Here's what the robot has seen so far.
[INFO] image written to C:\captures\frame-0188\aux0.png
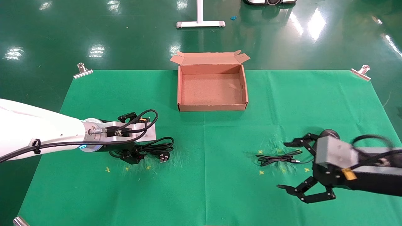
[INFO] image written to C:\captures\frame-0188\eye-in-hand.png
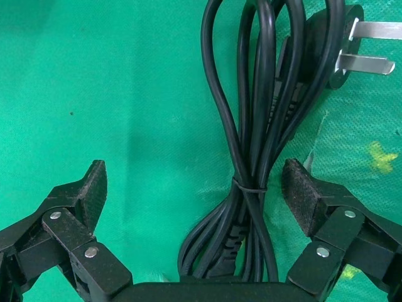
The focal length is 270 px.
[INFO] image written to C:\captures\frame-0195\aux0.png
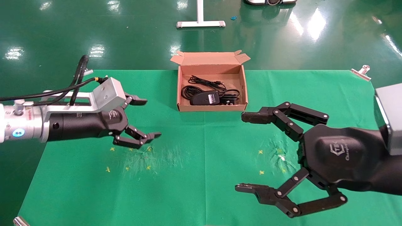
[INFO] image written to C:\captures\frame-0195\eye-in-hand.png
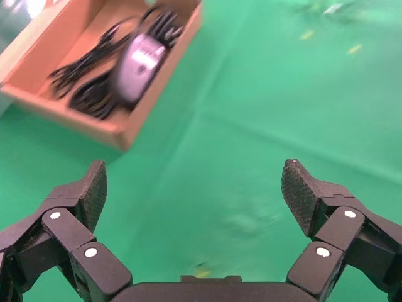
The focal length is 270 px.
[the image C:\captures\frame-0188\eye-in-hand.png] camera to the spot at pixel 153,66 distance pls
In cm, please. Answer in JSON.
{"estimate_cm": 19.0}
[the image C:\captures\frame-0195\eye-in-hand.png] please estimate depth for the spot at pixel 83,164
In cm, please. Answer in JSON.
{"estimate_cm": 34.1}
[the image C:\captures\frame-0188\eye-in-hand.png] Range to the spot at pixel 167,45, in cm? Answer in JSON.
{"estimate_cm": 18.6}
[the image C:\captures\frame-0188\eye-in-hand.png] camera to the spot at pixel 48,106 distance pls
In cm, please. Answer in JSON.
{"estimate_cm": 20.3}
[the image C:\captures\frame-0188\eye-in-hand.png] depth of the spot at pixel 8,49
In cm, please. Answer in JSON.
{"estimate_cm": 19.9}
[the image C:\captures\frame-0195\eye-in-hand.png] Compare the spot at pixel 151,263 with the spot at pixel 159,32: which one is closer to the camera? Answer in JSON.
{"estimate": "spot at pixel 151,263"}
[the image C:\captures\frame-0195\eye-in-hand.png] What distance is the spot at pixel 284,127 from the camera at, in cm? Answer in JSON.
{"estimate_cm": 35.1}
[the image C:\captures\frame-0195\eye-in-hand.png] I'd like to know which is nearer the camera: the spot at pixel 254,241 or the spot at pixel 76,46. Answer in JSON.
{"estimate": "spot at pixel 254,241"}
